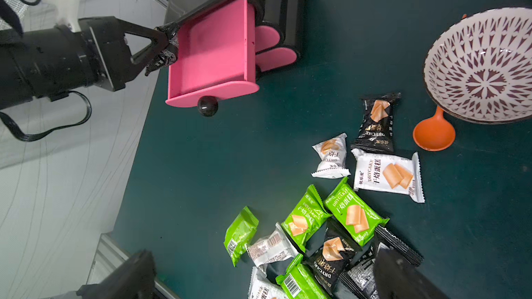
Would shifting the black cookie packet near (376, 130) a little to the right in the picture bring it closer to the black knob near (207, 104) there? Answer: no
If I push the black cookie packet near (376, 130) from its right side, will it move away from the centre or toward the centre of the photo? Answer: toward the centre
